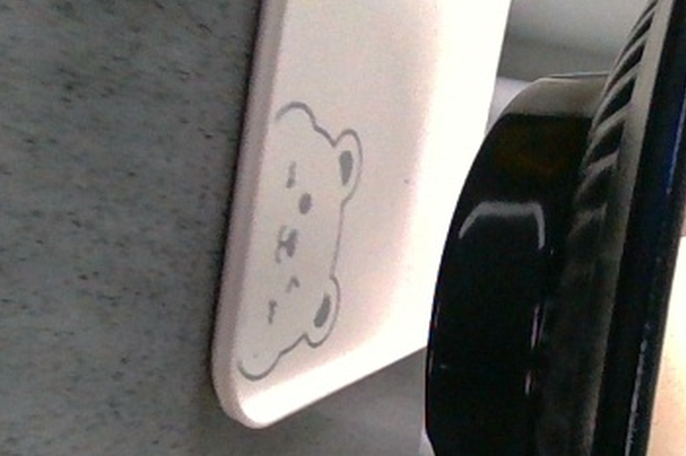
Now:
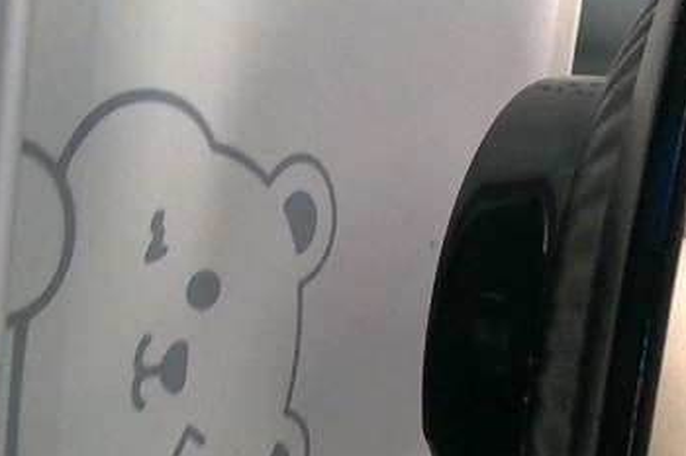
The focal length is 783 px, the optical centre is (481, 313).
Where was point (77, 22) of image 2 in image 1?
[276, 76]
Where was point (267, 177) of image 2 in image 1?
[334, 143]
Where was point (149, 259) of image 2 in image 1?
[288, 186]
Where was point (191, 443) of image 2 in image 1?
[293, 284]
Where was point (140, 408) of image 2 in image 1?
[278, 262]
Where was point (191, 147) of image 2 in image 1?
[307, 130]
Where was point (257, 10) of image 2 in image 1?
[336, 55]
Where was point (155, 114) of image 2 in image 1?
[296, 114]
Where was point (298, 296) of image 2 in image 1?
[341, 210]
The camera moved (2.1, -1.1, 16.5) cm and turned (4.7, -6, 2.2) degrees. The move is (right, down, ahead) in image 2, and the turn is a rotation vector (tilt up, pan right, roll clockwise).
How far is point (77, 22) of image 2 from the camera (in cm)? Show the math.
Same point in image 1: (276, 76)
Lens distortion: small
Without the rotation = (276, 76) rotated by (-4.7, 6, -2.2) degrees = (358, 155)
Shift in x = 358 - 77 = 281 px
Pixels from centre = 358 - 481 = -123 px
Depth = (focal length × move right - pixels from centre × move ahead) / shift = (783 × 2.1 - (-123) × 16.5) / 281 = (1644.3 - (-2029.5)) / 281 = 3673.8 / 281 = 13.1 cm
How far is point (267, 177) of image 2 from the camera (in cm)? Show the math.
Same point in image 1: (334, 143)
Lens distortion: small
Without the rotation = (334, 143) rotated by (-4.7, 6, -2.2) degrees = (414, 215)
Shift in x = 414 - 267 = 147 px
Pixels from centre = 414 - 481 = -67 px
Depth = (focal length × move right - pixels from centre × move ahead) / shift = (783 × 2.1 - (-67) × 16.5) / 147 = (1644.3 - (-1105.5)) / 147 = 2749.8 / 147 = 18.7 cm
